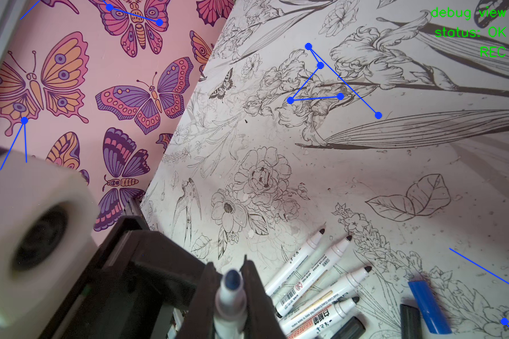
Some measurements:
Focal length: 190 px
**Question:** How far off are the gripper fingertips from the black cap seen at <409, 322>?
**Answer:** approx. 18.7cm

